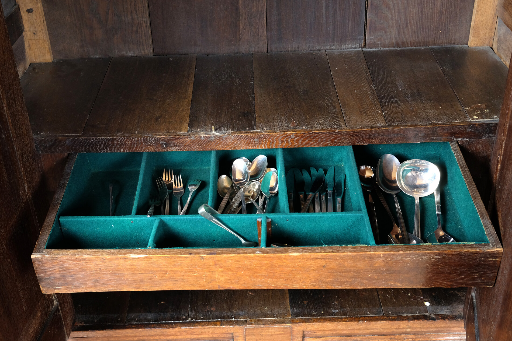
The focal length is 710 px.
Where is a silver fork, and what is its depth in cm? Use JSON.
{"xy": [169, 185], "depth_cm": 152.4}
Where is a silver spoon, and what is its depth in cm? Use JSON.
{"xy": [393, 188], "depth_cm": 147.2}
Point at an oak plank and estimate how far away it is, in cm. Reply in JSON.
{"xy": [144, 96], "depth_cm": 152.9}
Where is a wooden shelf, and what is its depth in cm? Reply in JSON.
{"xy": [265, 99], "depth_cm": 150.4}
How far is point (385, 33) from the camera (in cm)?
167.5
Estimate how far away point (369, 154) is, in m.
1.559
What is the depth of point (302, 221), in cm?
135.5
